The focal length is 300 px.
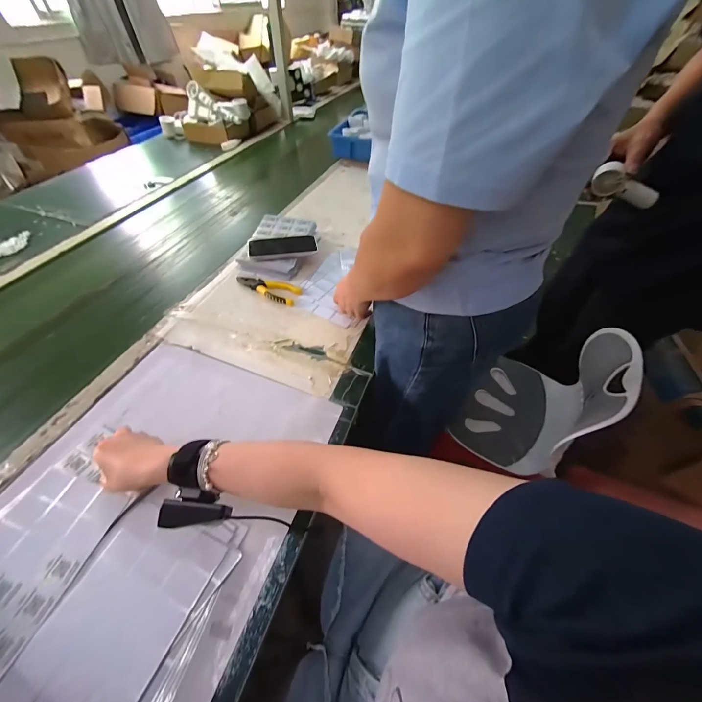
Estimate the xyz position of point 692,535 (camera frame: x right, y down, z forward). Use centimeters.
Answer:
(17.1, 9.2, 14.9)

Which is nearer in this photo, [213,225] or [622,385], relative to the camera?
[622,385]

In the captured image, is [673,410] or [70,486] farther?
[673,410]

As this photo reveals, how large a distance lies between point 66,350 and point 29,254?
359 millimetres

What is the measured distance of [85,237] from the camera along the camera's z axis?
792 mm

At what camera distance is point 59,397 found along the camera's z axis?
606mm

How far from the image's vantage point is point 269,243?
714 mm

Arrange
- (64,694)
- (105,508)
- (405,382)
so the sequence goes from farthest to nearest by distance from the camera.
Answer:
(405,382) → (105,508) → (64,694)

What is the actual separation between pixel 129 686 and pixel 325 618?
267 mm

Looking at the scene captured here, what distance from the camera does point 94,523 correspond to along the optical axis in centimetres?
37.4

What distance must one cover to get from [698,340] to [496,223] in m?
1.526

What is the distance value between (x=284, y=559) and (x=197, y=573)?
100 millimetres

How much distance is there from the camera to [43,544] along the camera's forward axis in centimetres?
35.6

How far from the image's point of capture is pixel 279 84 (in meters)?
1.368

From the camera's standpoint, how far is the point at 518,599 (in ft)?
0.505

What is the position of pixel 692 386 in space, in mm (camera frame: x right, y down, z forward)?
(926, 95, 807)

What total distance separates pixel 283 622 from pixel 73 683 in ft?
0.883

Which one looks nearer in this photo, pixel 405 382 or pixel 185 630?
pixel 185 630

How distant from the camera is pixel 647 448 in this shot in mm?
952

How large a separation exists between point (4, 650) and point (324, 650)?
1.160 feet

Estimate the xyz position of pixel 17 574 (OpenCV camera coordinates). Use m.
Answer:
(-0.377, 0.253, 0.337)

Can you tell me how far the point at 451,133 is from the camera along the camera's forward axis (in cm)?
20.8

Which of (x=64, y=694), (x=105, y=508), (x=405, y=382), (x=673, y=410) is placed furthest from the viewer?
(x=673, y=410)
